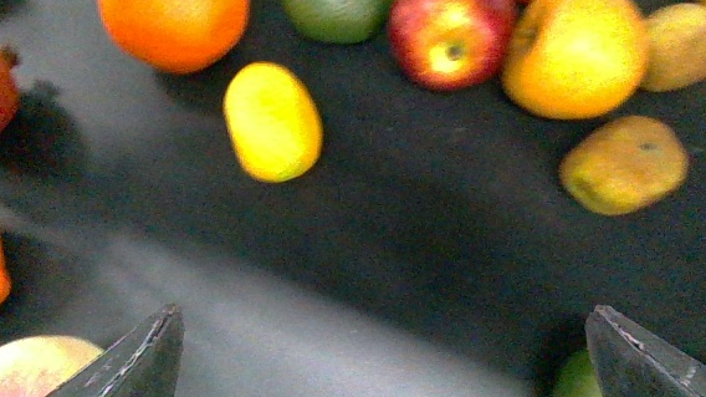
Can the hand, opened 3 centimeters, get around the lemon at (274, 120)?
No

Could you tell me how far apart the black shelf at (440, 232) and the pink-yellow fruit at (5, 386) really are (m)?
About 0.25 meters

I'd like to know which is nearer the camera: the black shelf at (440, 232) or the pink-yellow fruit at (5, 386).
The pink-yellow fruit

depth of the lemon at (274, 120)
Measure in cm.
About 30 centimeters

